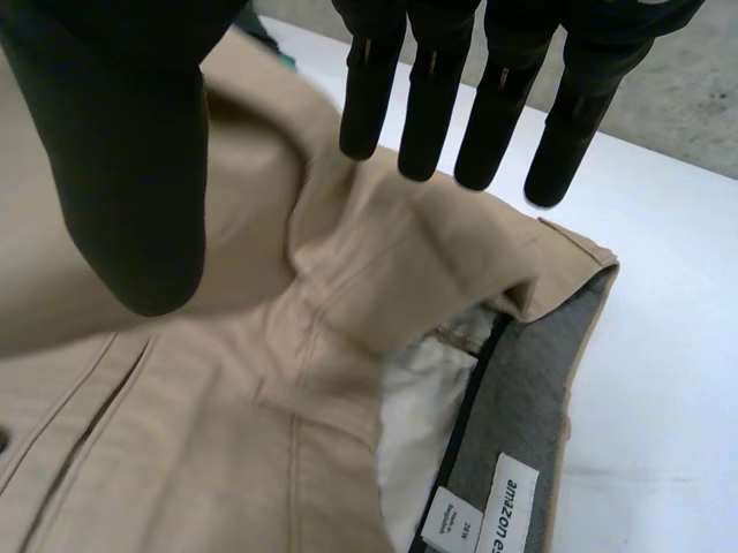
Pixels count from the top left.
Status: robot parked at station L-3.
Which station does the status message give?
The status message gives station L-3.
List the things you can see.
Tan trousers, white labels, black gripper fingers, white surface
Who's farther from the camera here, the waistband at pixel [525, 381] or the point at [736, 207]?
point at [736, 207]
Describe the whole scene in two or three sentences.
A pair of tan trousers lies on a white surface, with the waist open so that a grey inner band and white labels can be seen. Black gripper fingers reach in from the top of the view. A grey, rough-looking area is visible beyond the white surface.
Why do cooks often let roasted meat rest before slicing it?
Resting helps the meat hold on to more of its juices when it is cut.
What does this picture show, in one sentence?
It shows black robotic fingers held over a tan garment lying on a white surface.
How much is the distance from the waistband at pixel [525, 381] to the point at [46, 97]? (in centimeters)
22.3
